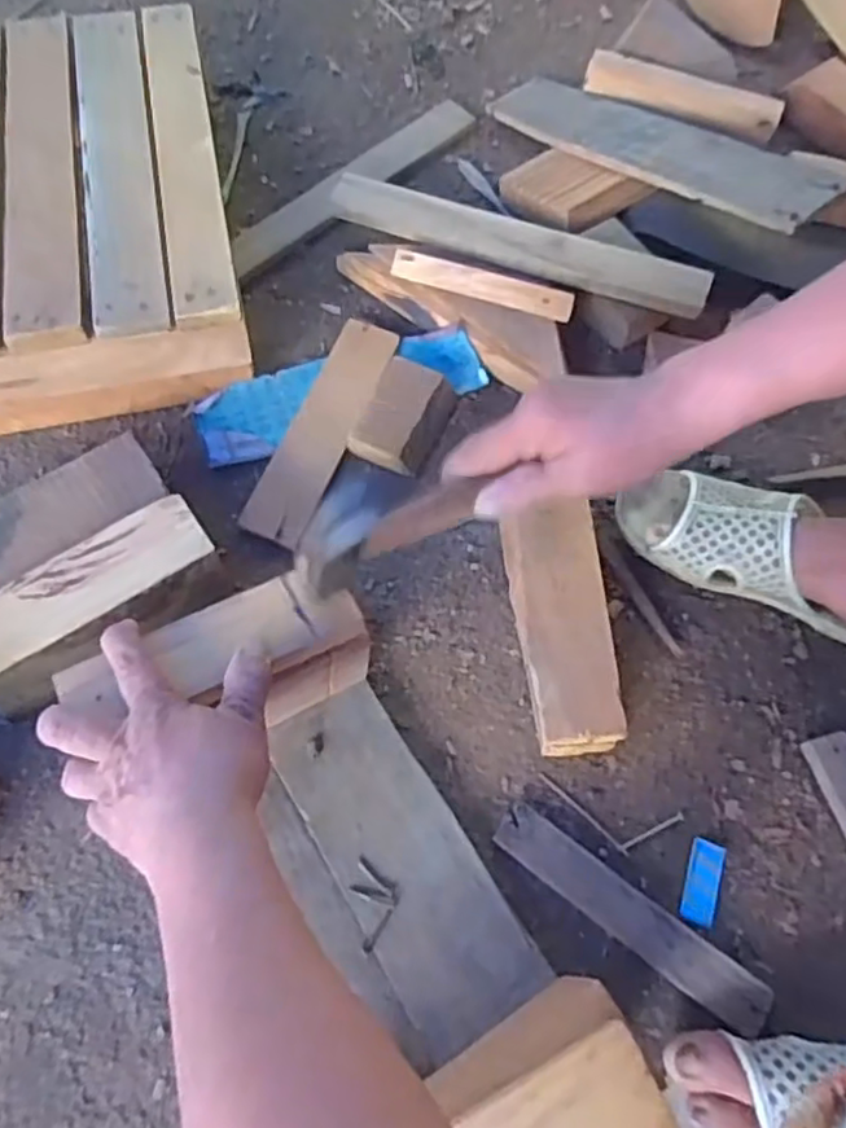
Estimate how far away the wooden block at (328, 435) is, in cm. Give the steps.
Endpoints: (378, 328), (262, 538)
Actual size ≈ 18.2 cm
Size in the image = √((378 − 262)² + (538 − 328)²) = 240 px
Focal length ≈ 820 px
Depth = focal length × actual size ÷ size in the image = 820 × 18.2 ÷ 240 = 62.2 cm
